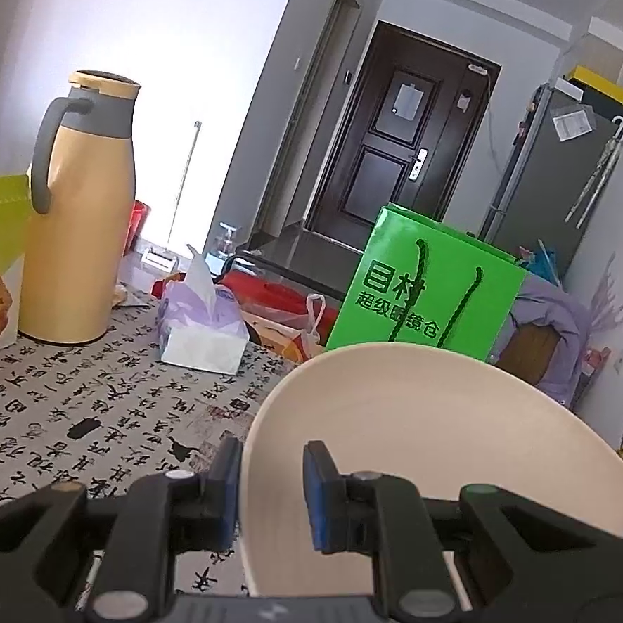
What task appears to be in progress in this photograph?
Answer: The gripper appears to be handling or approaching a smooth beige object above a table.
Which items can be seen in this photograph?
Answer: The view includes a tall jug, a pack of tissues, a paper bag with cord handles, a large beige object, a patterned tablecloth, a door and a gripper.
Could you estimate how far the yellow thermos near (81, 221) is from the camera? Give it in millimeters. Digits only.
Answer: 562
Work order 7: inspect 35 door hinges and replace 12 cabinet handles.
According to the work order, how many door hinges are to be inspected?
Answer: 35 door hinges
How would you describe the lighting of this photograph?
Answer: The room is lit unevenly, with a very bright patch of wall at the upper left and dimmer areas elsewhere.
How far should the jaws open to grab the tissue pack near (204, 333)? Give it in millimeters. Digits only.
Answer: 114
